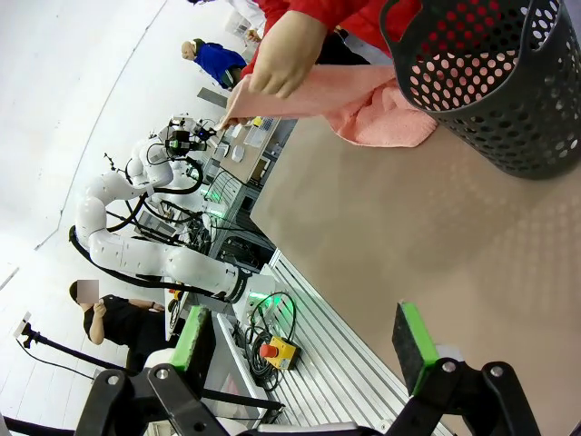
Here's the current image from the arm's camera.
The towel at (x=364, y=109) is at a depth of 3 feet.
The point at (x=217, y=278) is at a depth of 3 feet.
The point at (x=34, y=206) is at a depth of 10 feet.
The point at (x=26, y=362) is at a depth of 6 feet.
The point at (x=258, y=279) is at a depth of 4 feet.
The point at (x=169, y=68) is at a depth of 10 feet.
